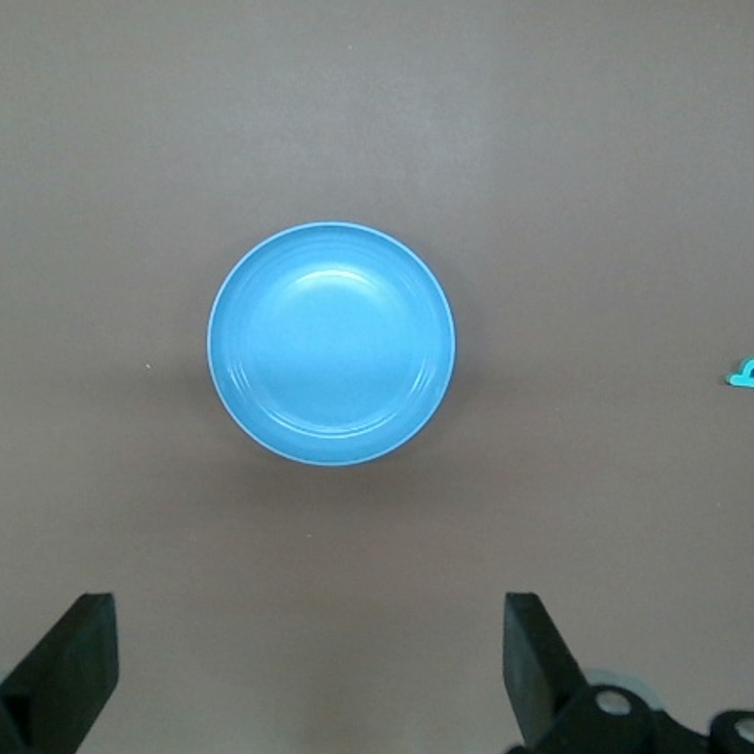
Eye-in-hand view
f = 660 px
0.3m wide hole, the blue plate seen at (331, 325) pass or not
Yes

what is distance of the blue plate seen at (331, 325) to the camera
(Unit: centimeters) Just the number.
54.3

